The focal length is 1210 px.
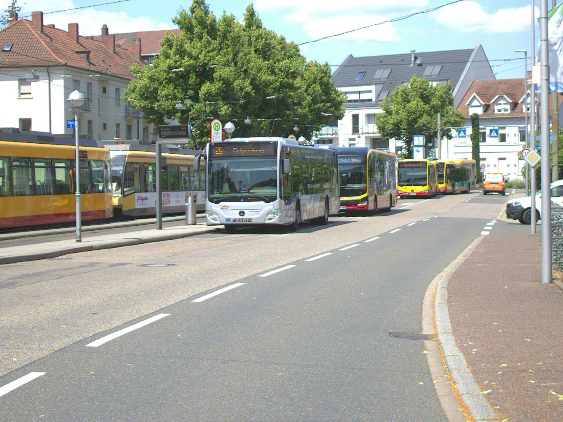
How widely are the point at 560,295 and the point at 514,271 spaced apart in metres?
4.65

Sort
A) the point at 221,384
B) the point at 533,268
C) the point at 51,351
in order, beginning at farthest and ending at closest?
1. the point at 533,268
2. the point at 51,351
3. the point at 221,384

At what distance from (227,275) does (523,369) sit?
35.0 ft

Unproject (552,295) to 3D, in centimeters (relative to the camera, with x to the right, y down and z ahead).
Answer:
(369, 115, 1639)

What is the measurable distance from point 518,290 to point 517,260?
7.42 m

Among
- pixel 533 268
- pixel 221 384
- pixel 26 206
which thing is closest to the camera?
pixel 221 384

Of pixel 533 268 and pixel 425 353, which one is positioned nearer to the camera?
pixel 425 353

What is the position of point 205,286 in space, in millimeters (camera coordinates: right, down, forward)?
(-1161, 1136, 18365)

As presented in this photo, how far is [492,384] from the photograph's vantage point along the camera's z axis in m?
9.60

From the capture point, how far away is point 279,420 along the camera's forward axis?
26.6ft

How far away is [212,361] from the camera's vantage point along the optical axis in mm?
10609

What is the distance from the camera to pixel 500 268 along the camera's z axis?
73.4 feet

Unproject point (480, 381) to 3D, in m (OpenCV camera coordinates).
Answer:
(1.59, 1.36, 9.67)

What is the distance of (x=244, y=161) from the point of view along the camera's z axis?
38026 millimetres

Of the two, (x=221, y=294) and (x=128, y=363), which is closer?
(x=128, y=363)

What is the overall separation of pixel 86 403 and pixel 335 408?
69.6 inches

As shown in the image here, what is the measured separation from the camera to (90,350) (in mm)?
11158

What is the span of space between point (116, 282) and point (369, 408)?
10.8 m

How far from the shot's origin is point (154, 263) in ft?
76.9

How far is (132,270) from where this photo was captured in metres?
21.2

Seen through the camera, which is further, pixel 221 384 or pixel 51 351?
pixel 51 351

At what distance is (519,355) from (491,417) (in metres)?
3.01

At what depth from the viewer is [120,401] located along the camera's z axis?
863cm
